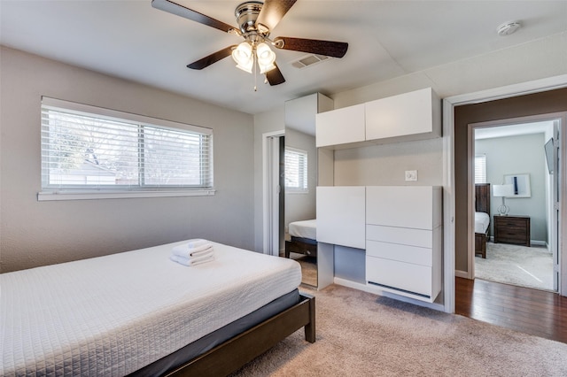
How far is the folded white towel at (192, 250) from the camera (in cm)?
211.5
